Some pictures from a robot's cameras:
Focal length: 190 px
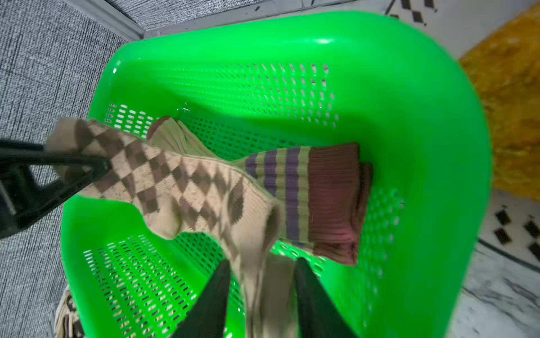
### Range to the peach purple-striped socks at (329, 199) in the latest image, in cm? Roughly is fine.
14 cm

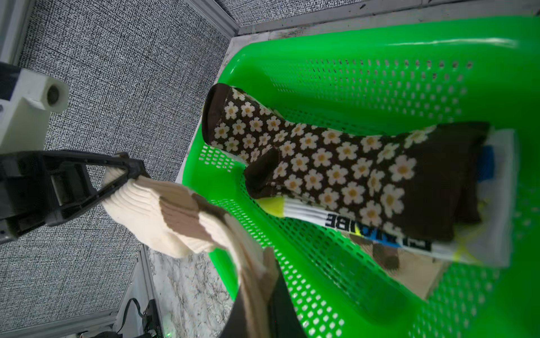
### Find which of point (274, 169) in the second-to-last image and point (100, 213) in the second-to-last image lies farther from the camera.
point (100, 213) in the second-to-last image

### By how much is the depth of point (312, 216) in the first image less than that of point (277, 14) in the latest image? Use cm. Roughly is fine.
28 cm

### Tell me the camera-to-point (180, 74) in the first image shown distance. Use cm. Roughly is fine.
20 cm

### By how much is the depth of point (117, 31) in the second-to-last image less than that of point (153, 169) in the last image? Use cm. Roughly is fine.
14 cm

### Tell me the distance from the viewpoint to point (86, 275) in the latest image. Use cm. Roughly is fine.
62 cm

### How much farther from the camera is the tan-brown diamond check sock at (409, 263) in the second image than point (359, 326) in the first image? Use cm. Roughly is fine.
7 cm

